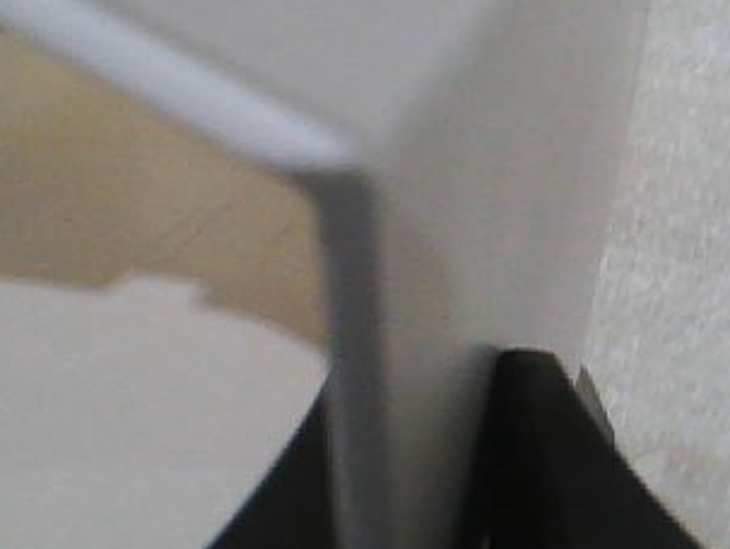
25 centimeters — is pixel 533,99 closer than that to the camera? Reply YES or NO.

YES

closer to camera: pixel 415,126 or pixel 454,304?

pixel 415,126

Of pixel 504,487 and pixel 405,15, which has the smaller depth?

pixel 405,15

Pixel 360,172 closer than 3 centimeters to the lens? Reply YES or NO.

NO

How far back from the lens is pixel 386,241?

around 6.7 centimeters

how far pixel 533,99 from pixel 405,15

around 3.8 centimeters

